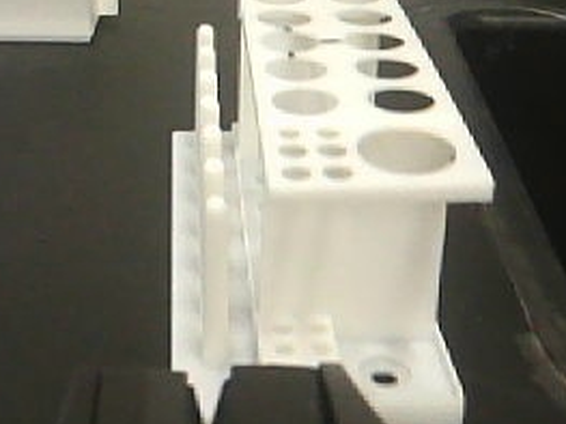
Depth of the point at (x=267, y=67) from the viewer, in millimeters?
405 mm.
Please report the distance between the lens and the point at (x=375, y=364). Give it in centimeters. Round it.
38 cm.
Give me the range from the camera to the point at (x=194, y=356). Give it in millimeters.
393 mm.
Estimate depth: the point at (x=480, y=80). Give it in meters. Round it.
0.76 m.
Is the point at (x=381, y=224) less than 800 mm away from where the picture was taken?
Yes.
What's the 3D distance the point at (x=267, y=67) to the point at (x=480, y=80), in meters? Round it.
0.38 m.
